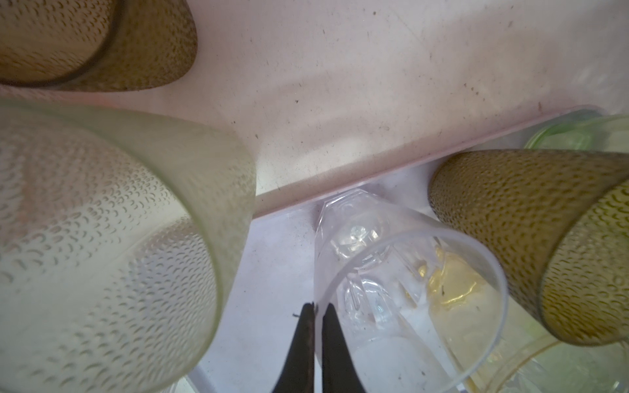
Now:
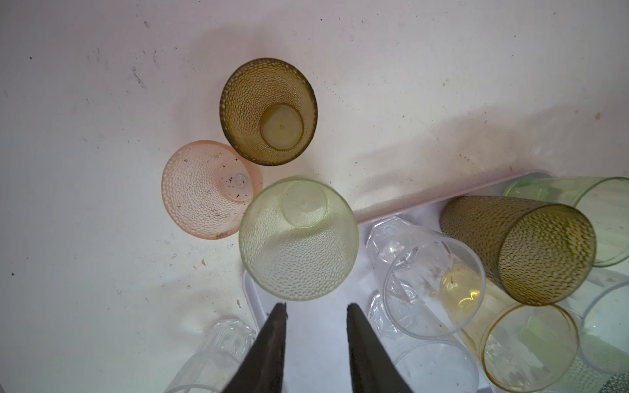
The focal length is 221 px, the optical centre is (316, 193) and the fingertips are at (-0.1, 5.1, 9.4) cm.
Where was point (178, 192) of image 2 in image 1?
out of view
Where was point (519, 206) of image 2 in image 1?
[590, 166]
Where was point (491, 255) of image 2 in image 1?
[525, 263]
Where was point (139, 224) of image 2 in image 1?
out of view
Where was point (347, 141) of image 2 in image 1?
[278, 62]
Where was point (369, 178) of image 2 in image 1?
[319, 128]
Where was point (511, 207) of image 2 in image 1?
[572, 168]
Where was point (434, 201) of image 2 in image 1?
[421, 162]
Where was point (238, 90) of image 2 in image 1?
out of view
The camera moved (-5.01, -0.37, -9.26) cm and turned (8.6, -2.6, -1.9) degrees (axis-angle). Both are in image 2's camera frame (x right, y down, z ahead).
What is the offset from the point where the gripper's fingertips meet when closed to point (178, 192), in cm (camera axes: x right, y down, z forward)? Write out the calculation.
Same point in image 1: out of view, so can't triangulate
Depth ≈ 18.5 cm
Right of the camera = (x − centre x) × depth / focal length = (178 − 316) × 18.5 / 221 = -11.6 cm
Down from the camera = (y − centre y) × depth / focal length = (192 − 193) × 18.5 / 221 = -0.1 cm
From the fingertips = (right, down, depth) − fingertips = (-11.6, -0.1, 18.5) − (-0.1, 5.1, 9.4) = (-11.5, -5.2, 9.1) cm
Between the fingers? no
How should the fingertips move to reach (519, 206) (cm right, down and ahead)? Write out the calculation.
Same point in image 1: (590, 166)
Lens distortion: small
With the camera's turn undone = (590, 166) rotated by (-8.6, 2.6, 1.9) degrees = (616, 208)
Parallax in x = 616 − 519 = 97 px
Pixels from centre = 616 − 316 = 300 px
Depth = (focal length × move right − pixels from centre × move ahead) / parallax = (221 × (-5.01) − 300 × (-9.26)) / 97 = (-1107.21 − (-2778)) / 97 = 1670.79 / 97 = 17.2 cm
Right of the camera = (x − centre x) × depth / focal length = (519 − 316) × 17.2 / 221 = 15.8 cm
Down from the camera = (y − centre y) × depth / focal length = (206 − 193) × 17.2 / 221 = 1.0 cm
From the fingertips = (right, down, depth) − fingertips = (15.8, 1.0, 17.2) − (-0.1, 5.1, 9.4) = (15.9, -4.1, 7.8) cm
Between the fingers? no
